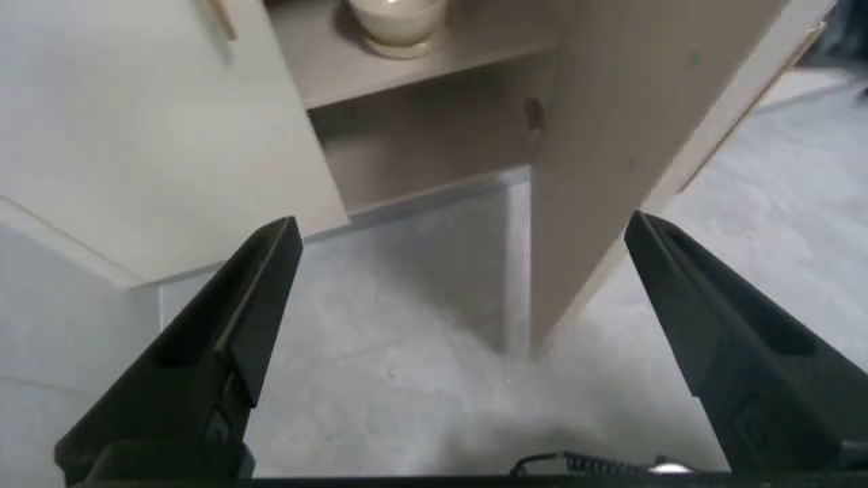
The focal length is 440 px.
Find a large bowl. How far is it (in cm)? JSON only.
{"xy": [399, 22], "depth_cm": 50.8}
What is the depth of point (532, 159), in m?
0.855
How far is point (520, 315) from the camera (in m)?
0.880
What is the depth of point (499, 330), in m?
0.871
